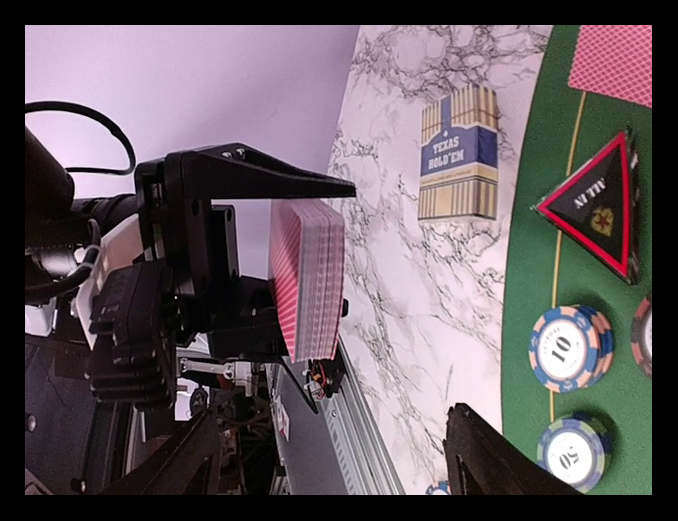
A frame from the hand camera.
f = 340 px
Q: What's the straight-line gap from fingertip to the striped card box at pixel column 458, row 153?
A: 18.1 centimetres.
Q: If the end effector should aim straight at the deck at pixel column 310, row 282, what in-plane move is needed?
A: Left by 0.8 centimetres and up by 2.5 centimetres.
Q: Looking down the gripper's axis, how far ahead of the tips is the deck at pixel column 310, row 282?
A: 4.7 centimetres.
